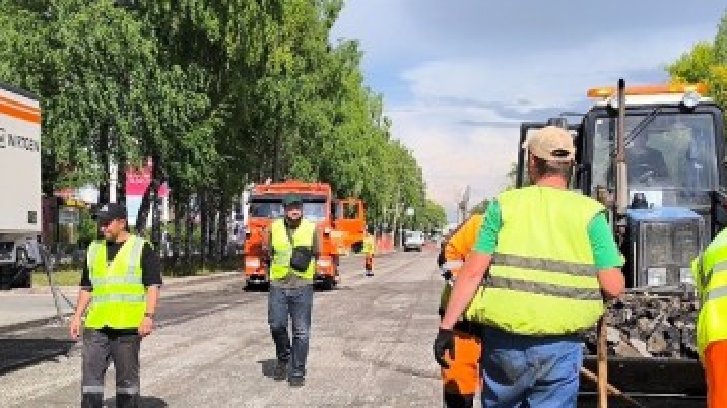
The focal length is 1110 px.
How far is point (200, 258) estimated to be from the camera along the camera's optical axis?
4010cm

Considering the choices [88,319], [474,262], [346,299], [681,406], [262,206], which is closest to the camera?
[474,262]

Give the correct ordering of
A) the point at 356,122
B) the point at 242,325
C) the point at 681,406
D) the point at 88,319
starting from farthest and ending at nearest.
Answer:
the point at 356,122 → the point at 242,325 → the point at 88,319 → the point at 681,406

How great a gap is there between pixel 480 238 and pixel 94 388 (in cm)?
392

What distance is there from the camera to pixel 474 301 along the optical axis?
4782mm

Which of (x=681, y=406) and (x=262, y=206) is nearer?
(x=681, y=406)

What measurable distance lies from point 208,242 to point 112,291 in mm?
35050

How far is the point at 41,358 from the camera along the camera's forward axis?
12.4 meters

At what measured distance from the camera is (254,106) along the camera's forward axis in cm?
3362

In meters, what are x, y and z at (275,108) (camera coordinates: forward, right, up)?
(34.44, -2.73, 2.92)

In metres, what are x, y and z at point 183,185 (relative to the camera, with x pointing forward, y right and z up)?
(30.51, -4.95, 0.49)

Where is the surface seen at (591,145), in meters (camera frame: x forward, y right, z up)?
(11.20, 2.28, 0.58)

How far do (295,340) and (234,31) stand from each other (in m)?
20.7

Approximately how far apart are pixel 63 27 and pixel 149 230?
9505mm

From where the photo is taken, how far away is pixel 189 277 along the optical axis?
33.2 meters

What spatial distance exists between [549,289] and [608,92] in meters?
6.95

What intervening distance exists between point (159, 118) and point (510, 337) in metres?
23.8

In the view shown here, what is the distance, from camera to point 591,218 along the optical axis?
15.6 feet

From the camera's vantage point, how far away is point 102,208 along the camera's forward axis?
8091 millimetres

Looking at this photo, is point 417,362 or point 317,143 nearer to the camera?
point 417,362

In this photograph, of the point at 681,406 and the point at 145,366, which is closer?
the point at 681,406

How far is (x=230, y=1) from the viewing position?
97.9ft

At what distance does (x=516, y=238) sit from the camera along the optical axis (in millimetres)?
4727
